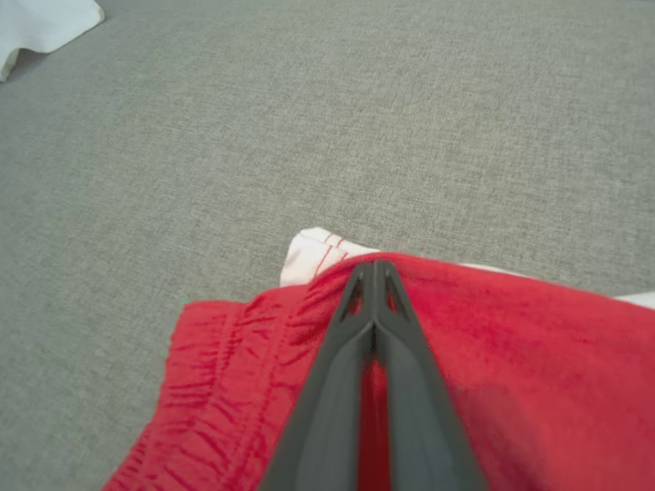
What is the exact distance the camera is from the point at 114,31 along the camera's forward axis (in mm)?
256

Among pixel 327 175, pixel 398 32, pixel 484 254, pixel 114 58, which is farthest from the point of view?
pixel 114 58

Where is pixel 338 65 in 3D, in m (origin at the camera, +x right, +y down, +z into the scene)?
(0.006, -0.092, 0.171)

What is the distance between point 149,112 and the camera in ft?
0.627

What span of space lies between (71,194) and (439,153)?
7.09 inches

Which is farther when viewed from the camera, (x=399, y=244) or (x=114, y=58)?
(x=114, y=58)

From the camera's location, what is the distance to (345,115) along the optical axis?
15.2cm

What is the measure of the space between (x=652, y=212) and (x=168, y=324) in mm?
174

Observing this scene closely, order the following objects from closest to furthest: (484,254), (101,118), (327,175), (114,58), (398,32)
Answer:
(484,254), (327,175), (398,32), (101,118), (114,58)

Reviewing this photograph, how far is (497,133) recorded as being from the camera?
127 mm

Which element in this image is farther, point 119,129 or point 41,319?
point 119,129

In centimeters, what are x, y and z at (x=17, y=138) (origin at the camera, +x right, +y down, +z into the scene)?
(-19.2, -6.7, 21.9)

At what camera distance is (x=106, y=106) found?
206mm

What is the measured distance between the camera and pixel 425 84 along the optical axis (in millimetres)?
149

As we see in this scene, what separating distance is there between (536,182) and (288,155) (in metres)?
0.100

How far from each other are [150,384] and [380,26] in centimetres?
20.1

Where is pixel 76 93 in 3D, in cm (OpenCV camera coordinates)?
(-16.0, -9.7, 22.4)

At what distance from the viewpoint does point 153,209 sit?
157 mm

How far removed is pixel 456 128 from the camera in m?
0.133

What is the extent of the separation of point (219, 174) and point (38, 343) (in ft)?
0.333

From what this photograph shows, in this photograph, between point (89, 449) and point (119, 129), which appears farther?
point (119, 129)

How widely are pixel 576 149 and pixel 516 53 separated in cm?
6.2

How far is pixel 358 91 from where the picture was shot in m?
0.157
